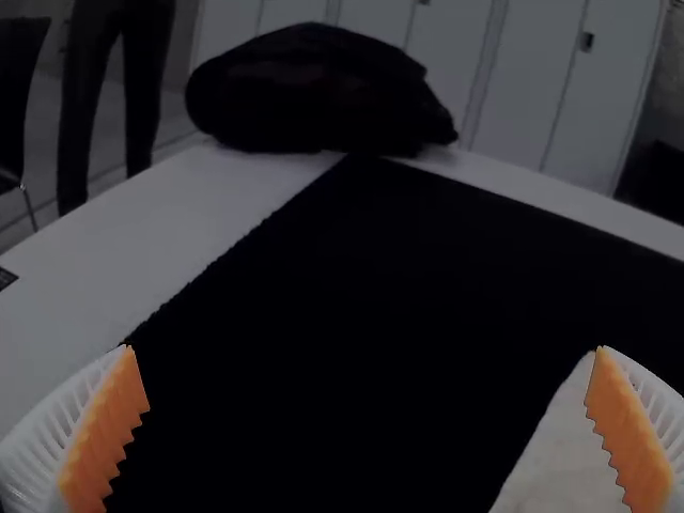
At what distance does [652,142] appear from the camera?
3456 mm

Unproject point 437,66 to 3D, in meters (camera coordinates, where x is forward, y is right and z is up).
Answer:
(3.393, 0.390, 1.219)

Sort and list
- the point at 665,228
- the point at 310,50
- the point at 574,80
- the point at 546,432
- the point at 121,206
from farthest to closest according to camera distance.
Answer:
the point at 574,80 > the point at 665,228 > the point at 310,50 > the point at 121,206 > the point at 546,432

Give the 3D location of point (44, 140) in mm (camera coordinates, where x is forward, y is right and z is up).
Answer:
(2760, -1861, 715)

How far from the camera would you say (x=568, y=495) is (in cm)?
30.8

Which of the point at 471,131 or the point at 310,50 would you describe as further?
the point at 471,131

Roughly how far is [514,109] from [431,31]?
0.70 m

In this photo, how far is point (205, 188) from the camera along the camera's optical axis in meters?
0.70

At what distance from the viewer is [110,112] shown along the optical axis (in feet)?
10.99

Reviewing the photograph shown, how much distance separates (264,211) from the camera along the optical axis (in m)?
0.68

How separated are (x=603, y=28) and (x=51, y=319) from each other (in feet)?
11.15

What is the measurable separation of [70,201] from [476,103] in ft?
8.07

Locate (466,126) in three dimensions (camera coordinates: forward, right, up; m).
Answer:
(3.506, 0.571, 0.864)

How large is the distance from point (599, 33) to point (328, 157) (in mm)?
2834

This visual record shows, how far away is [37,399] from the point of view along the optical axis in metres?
0.34

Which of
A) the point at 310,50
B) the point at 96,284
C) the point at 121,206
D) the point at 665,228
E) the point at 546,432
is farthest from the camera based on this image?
the point at 665,228

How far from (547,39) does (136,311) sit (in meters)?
3.26

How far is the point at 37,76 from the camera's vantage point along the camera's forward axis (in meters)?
3.60

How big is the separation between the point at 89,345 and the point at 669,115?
3.82m

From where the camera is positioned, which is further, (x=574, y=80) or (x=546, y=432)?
(x=574, y=80)

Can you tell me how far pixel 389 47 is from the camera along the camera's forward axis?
1007mm

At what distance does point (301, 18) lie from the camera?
3483 mm

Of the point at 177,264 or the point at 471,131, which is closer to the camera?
the point at 177,264
